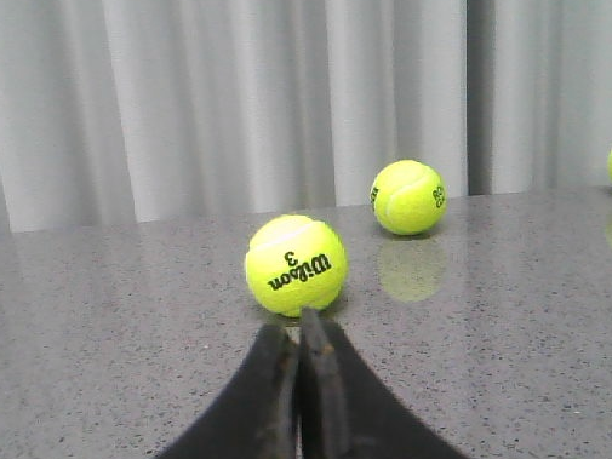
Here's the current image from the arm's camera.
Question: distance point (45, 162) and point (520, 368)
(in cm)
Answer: 55.0

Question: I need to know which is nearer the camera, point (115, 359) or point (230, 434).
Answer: point (230, 434)

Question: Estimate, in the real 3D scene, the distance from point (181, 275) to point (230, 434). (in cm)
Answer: 43.3

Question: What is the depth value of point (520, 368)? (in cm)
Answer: 31.7

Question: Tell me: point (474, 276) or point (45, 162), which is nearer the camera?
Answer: point (474, 276)

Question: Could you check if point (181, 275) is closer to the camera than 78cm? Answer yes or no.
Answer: yes

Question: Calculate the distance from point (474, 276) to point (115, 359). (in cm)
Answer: 25.8

